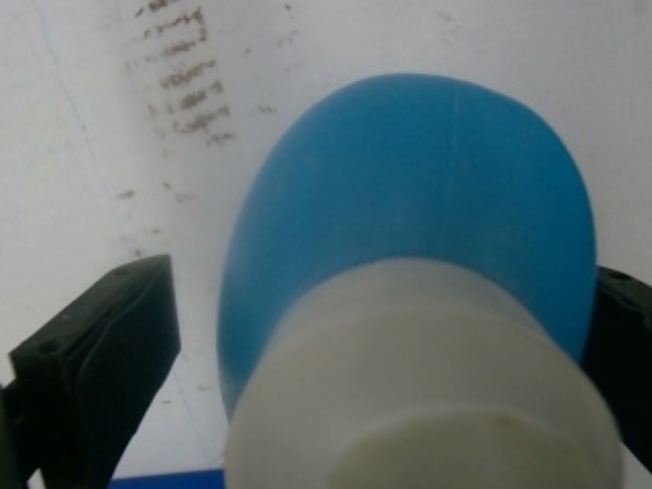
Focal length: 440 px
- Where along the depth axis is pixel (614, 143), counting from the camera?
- roughly 8.0 inches
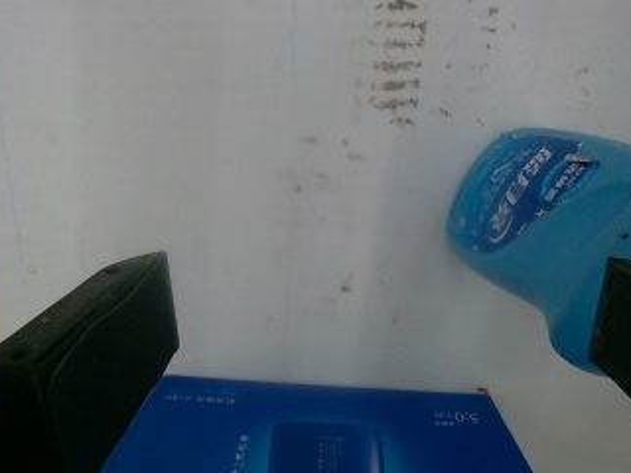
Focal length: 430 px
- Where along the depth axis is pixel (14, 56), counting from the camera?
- roughly 10.3 inches
